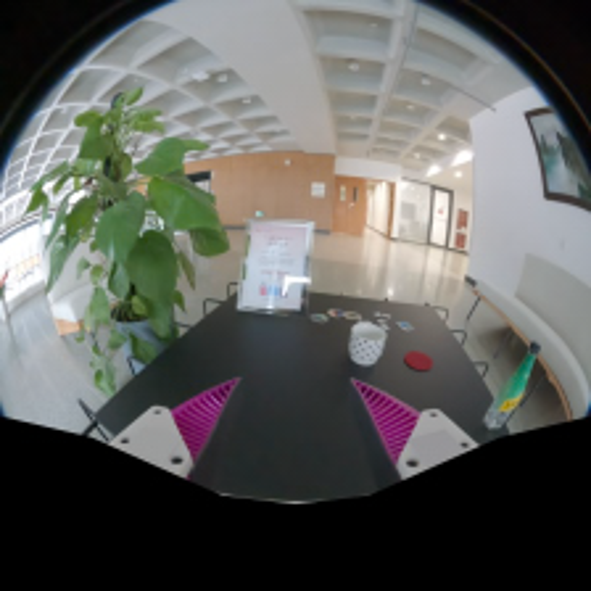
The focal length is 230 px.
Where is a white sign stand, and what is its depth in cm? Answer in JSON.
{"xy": [275, 262], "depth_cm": 79.9}
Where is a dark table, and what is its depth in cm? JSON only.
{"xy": [278, 383], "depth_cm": 47.8}
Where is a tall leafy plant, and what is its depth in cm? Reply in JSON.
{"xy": [127, 212], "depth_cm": 42.2}
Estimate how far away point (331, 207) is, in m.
7.269
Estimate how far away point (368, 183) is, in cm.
702.2
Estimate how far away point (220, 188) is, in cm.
760.0
